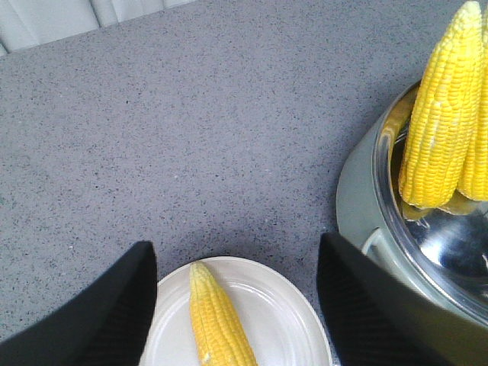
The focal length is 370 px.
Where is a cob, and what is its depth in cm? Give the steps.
Pixel: (223, 345)
Edges: (192, 325), (235, 310)
Apparent span = √((235 − 192)² + (325 − 310)²) = 46 px
True span ≈ 4.1 cm
Distance from the camera = focal length × true span ÷ apparent span = 370 × 4.1 ÷ 46 = 33.0 cm
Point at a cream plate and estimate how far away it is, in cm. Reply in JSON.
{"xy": [282, 325], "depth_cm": 37.3}
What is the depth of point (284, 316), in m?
0.37
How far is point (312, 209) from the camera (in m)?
0.43
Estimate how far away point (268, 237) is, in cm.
41.7
